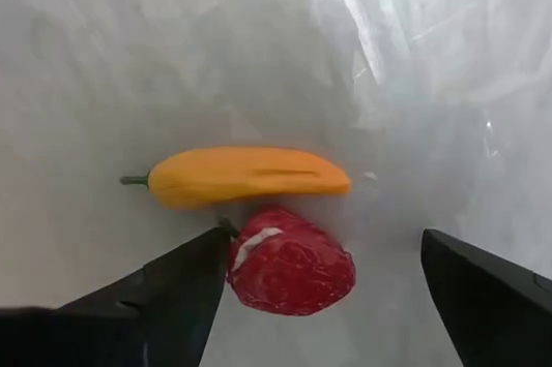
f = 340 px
Q1. the move, not forward, that aims the claw at the smooth orange carrot-like stick seen at x=240, y=175?
a. 0.026 m right; 0.025 m up
b. 0.026 m right; 0.025 m down
c. 0.026 m left; 0.025 m up
d. 0.026 m left; 0.025 m down
A1. c

